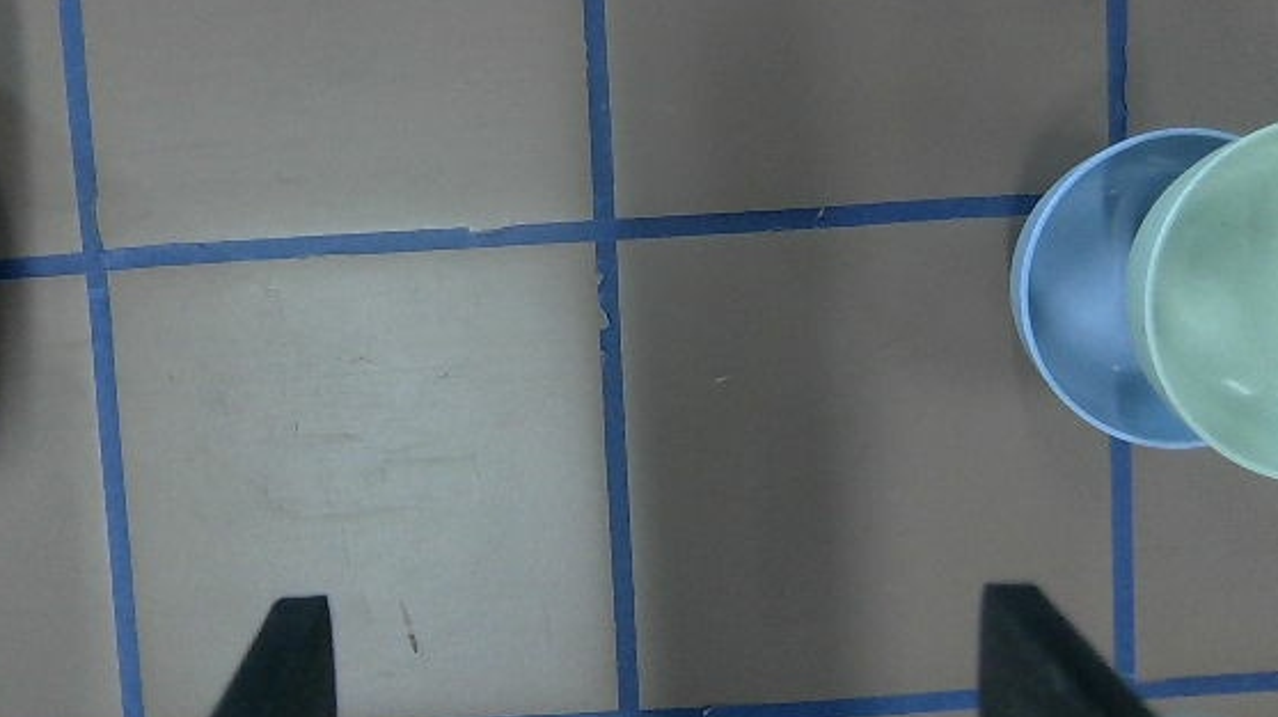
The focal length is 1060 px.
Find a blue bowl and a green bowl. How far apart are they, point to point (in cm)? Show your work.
Blue bowl: at (1068, 280), depth ≈ 49.0 cm
Green bowl: at (1210, 273), depth ≈ 47.3 cm
Difference across the image ≈ 5.6 cm
Depth difference = 49.0 − 47.3 = 1.7 cm
Distance = √(difference across the image² + depth difference²) = √(5.6² + 1.7²) = 5.9 cm
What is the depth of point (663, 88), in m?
0.50
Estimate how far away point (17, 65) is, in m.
0.50
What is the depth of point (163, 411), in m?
0.51
